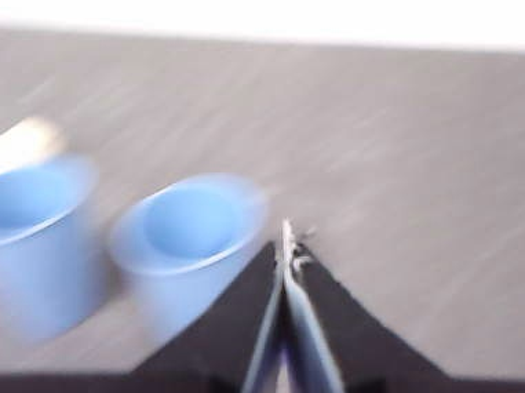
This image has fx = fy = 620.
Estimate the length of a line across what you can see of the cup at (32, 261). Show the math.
Physical size ≈ 12.5 cm
Edges: (23, 169), (41, 337)
Size in pixels = sqrt((41 - 23)^2 + (337 - 169)^2) = 169 px
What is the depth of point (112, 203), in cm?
57.4
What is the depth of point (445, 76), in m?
0.71
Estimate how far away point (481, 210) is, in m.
0.53
